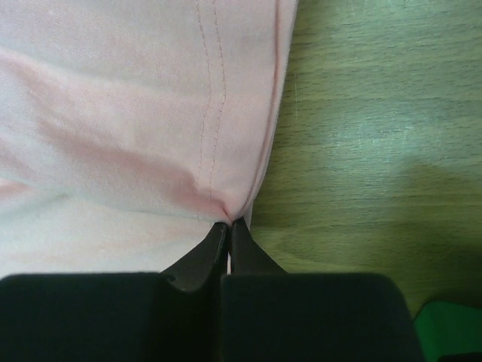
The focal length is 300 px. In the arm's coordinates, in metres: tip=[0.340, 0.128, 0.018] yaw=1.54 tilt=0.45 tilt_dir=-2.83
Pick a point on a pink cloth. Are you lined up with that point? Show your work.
Pink cloth: at (139, 105)
Where the gripper would land: (232, 217)
Error right in the picture ~ -0.040 m
Error up in the picture ~ 0.057 m
Picture right, in the arm's axes = (cos(yaw), sin(yaw)) = (cos(1.54), sin(1.54)) = (0.031, 1.000)
Picture up, in the arm's axes = (-sin(yaw), cos(yaw)) = (-1.000, 0.031)
Move = error right * picture right + error up * picture up = -0.040 * (0.031, 1.000) + 0.057 * (-1.000, 0.031) = (-0.058, -0.038) m
Target = tip + move = (0.340, 0.128) + (-0.058, -0.038) = (0.282, 0.090) m
Distance to move = sqrt((-0.058)**2 + (-0.038)**2) = 0.069 m
Lined up (within 0.02 m)? 0.069 >= 0.02, so no
